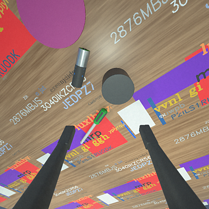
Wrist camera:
measured depth of the battery (centimetres):
20.3
the cylinder left/right of gripper:
right
the coaster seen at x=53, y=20 left or right of hand:
left
pre-approach fingertip alignment for the battery (centimetres; count right and up as positive):
(-4.7, 3.3)
fingertip-to-screwdriver lateral offset (centimetres; positive means right):
-2.3
